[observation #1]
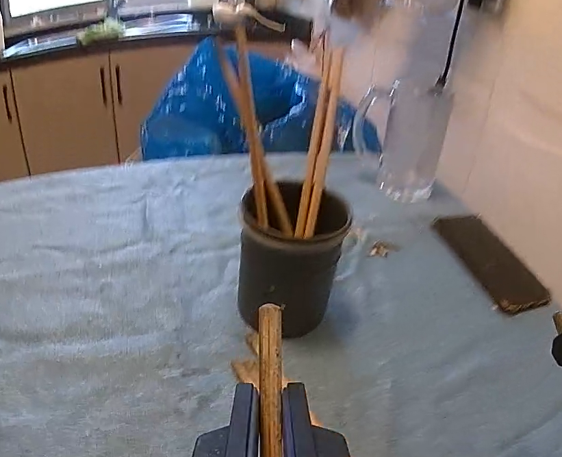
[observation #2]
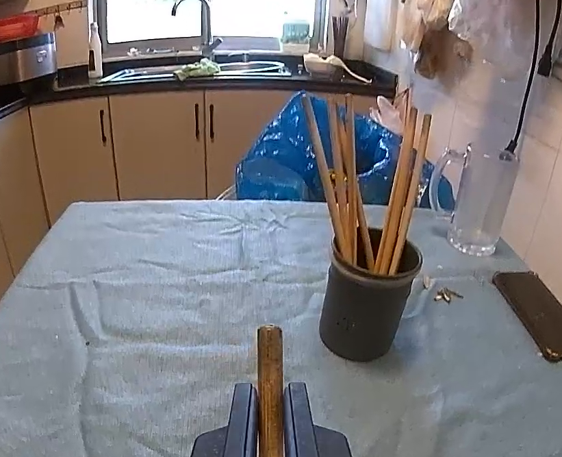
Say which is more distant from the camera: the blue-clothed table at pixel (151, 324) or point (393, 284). The blue-clothed table at pixel (151, 324).
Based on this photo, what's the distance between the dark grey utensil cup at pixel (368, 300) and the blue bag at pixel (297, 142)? 24.1 inches.
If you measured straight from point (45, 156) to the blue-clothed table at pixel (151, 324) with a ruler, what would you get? 57.4 inches.
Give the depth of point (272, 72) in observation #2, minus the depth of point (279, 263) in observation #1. 50.0 inches.
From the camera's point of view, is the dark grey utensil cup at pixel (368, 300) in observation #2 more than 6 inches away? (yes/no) Yes.
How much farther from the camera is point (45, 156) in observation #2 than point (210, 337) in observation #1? 47.2 inches.
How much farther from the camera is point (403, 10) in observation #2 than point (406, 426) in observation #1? 38.1 inches.
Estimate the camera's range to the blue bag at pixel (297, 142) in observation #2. 35.4 inches.
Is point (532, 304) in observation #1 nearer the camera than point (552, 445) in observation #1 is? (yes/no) No.
